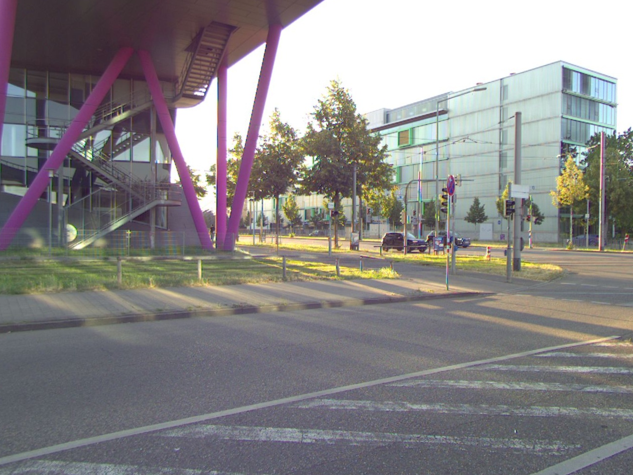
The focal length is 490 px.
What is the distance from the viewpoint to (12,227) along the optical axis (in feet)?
86.8

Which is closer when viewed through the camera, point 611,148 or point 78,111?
point 78,111

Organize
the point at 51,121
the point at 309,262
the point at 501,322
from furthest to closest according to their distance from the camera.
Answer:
the point at 51,121 → the point at 309,262 → the point at 501,322

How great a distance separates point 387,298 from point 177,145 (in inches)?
904

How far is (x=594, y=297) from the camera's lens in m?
12.6

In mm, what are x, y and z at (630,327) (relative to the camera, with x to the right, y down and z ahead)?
(4899, 1353, 7745)

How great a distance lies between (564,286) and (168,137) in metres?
24.2

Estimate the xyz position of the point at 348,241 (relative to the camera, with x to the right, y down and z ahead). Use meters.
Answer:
(2.43, 0.34, 37.19)

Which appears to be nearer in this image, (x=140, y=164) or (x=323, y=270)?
(x=323, y=270)

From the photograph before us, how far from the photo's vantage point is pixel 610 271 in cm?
1967

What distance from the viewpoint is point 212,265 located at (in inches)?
759

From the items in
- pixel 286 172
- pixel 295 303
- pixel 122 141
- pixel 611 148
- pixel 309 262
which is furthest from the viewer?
pixel 611 148

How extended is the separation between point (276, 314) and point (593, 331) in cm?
544

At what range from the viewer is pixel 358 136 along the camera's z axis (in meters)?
38.3

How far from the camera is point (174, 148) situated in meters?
31.0

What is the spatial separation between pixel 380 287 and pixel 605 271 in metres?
11.6

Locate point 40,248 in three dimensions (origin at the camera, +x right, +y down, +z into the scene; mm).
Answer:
(-14030, 557, 24693)

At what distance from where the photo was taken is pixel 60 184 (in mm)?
35604

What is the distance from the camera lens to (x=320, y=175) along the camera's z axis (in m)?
38.5

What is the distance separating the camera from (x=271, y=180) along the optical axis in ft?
155

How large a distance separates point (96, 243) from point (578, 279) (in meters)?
25.0

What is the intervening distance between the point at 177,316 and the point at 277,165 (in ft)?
134
